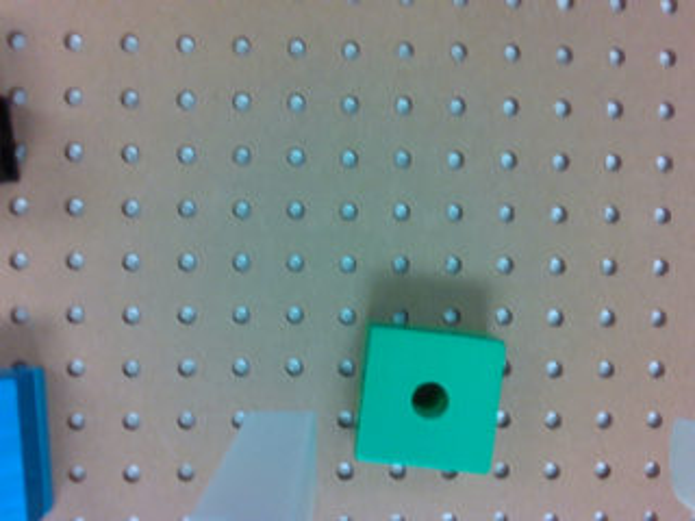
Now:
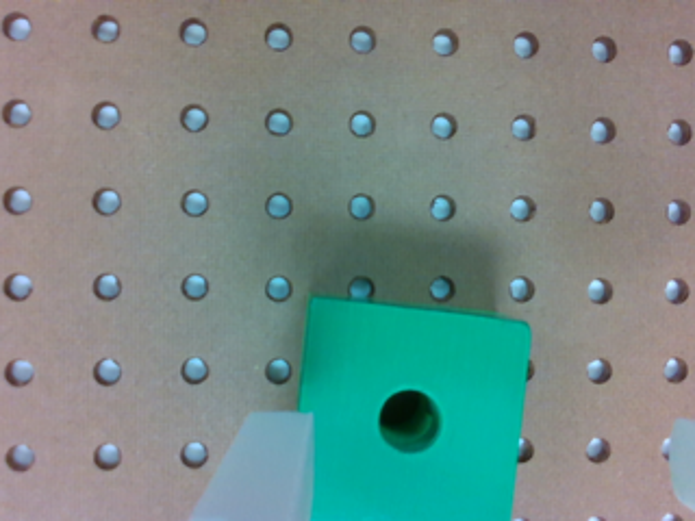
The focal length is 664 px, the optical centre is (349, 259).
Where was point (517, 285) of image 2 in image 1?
[502, 314]
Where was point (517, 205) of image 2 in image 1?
[502, 262]
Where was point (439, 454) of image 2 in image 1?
[448, 422]
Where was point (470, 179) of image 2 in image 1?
[471, 246]
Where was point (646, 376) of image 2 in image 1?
[585, 374]
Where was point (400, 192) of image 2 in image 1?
[425, 254]
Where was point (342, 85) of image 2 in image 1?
[388, 187]
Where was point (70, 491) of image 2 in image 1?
[218, 441]
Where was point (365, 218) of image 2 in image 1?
[403, 271]
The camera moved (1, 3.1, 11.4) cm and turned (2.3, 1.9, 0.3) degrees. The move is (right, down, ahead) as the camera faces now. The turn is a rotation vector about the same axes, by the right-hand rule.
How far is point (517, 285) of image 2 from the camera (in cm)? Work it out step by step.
Match in image 1: (502, 314)
Lens distortion: small
Corrected for the turn = (502, 314) rotated by (-2.3, -1.9, -0.3) degrees = (480, 340)
Disparity in y = 340 - 285 = 55 px
Pixels from centre = 340 - 259 = 81 px
Depth = (focal length * move down - pixels from centre * move ahead) / disparity = (664 * 3.1 - 81 * 11.4) / 55 = (2058.4 - 923.4) / 55 = 1135 / 55 = 20.6 cm
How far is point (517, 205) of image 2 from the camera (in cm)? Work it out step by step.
Match in image 1: (502, 262)
Lens distortion: small
Corrected for the turn = (502, 262) rotated by (-2.3, -1.9, -0.3) degrees = (479, 288)
Disparity in y = 288 - 205 = 83 px
Pixels from centre = 288 - 259 = 29 px
Depth = (focal length * move down - pixels from centre * move ahead) / disparity = (664 * 3.1 - 29 * 11.4) / 83 = (2058.4 - 330.6) / 83 = 1727.8 / 83 = 20.8 cm
